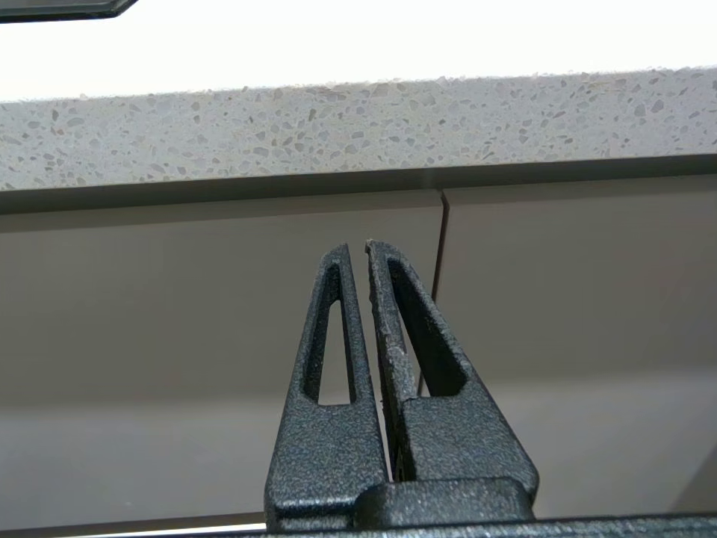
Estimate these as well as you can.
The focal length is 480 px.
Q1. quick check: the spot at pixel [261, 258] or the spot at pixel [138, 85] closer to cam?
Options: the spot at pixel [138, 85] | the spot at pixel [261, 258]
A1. the spot at pixel [138, 85]

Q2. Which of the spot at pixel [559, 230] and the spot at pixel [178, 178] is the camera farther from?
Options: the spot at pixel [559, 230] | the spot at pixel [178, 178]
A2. the spot at pixel [559, 230]

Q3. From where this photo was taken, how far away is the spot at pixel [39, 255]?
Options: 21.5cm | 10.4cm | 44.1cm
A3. 21.5cm

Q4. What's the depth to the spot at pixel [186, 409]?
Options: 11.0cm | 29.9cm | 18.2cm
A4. 29.9cm

